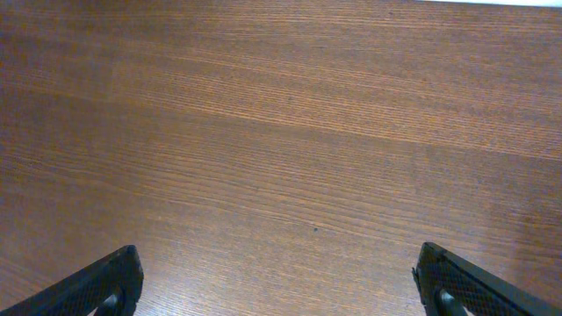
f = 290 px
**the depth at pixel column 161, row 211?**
roughly 33.2 centimetres

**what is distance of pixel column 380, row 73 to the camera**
roughly 30.4 centimetres

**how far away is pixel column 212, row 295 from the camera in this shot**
roughly 31.5 centimetres

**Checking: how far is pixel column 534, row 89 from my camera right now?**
roughly 28.0 centimetres

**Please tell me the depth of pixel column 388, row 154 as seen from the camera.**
roughly 29.7 centimetres

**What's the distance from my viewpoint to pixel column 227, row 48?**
roughly 33.3 centimetres

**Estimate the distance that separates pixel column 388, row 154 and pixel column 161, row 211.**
roughly 26.3 centimetres

